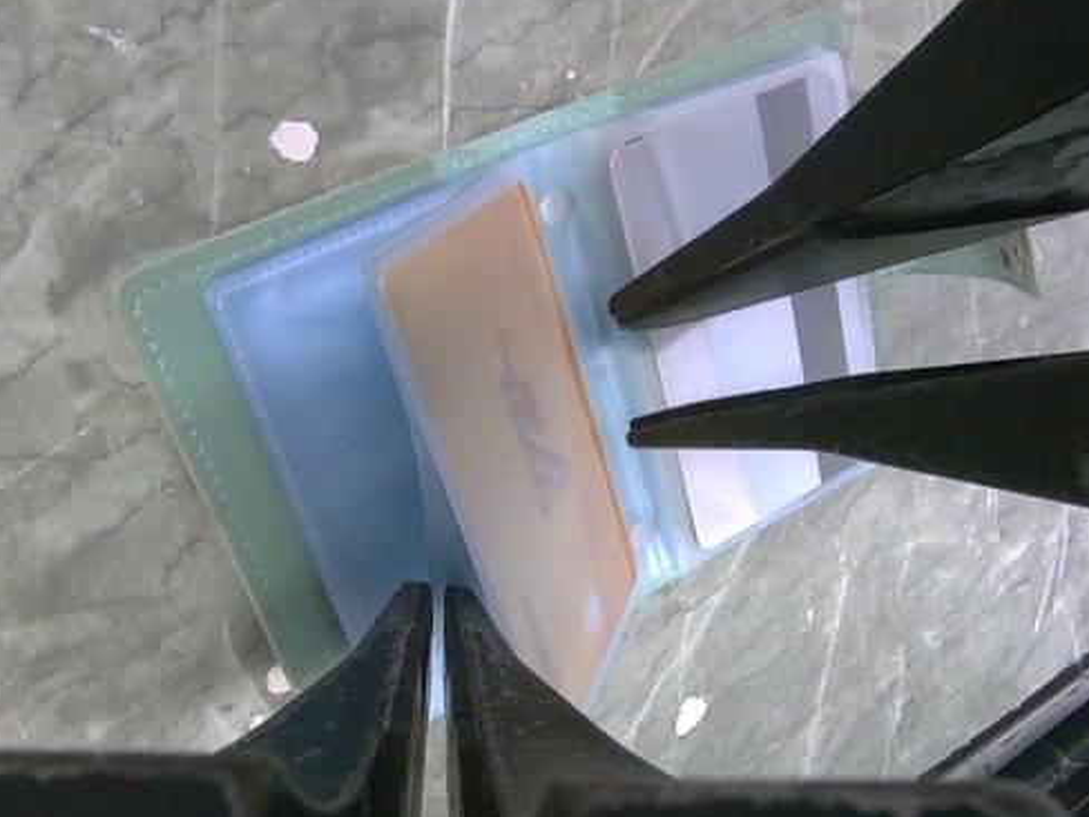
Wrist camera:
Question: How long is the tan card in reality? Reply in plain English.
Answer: About 93 mm.

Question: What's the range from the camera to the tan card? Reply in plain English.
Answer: Looks like 146 mm.

